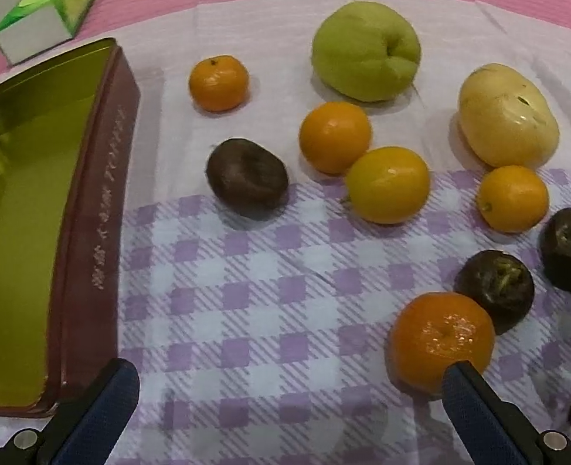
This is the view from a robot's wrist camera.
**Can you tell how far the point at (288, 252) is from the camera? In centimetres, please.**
16.9cm

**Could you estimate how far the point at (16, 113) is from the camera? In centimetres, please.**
23.1cm

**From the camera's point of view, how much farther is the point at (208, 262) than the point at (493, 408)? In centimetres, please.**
9.9cm

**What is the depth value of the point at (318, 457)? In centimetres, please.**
12.5cm

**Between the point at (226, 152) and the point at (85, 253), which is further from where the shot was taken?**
the point at (226, 152)

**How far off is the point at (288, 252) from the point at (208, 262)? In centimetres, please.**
3.9cm

